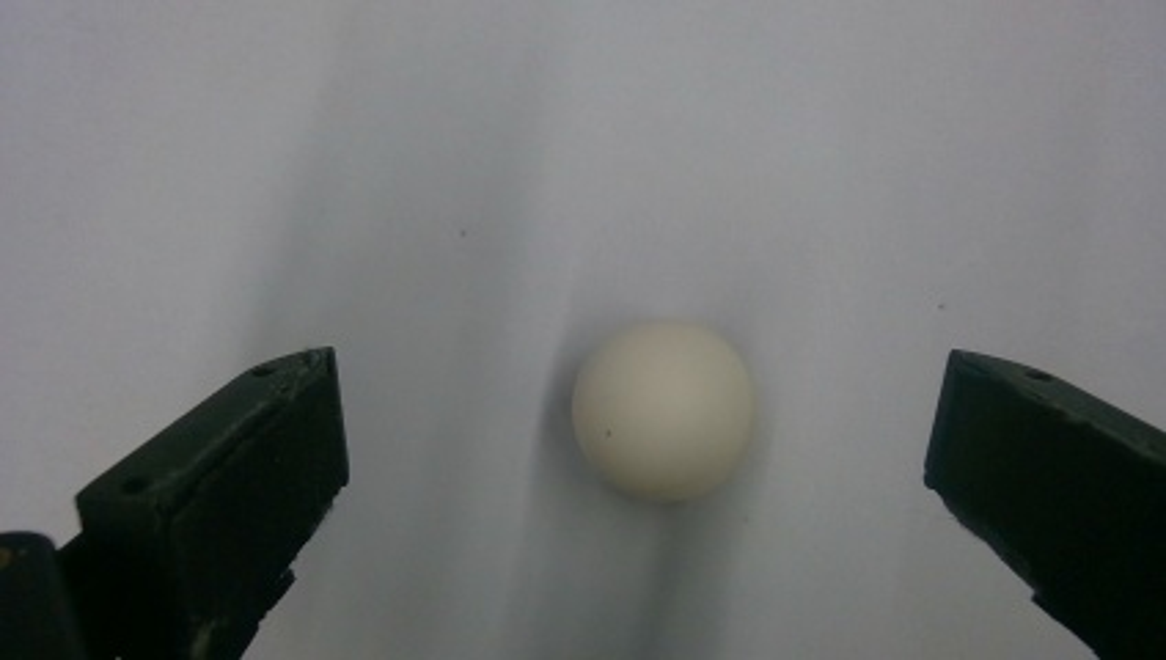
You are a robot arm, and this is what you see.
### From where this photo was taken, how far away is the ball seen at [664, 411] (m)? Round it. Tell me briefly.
The ball seen at [664, 411] appears at a camera distance of 0.12 m.

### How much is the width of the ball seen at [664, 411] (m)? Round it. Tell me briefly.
A gripper closing on the ball seen at [664, 411] needs an opening of about 0.04 m.

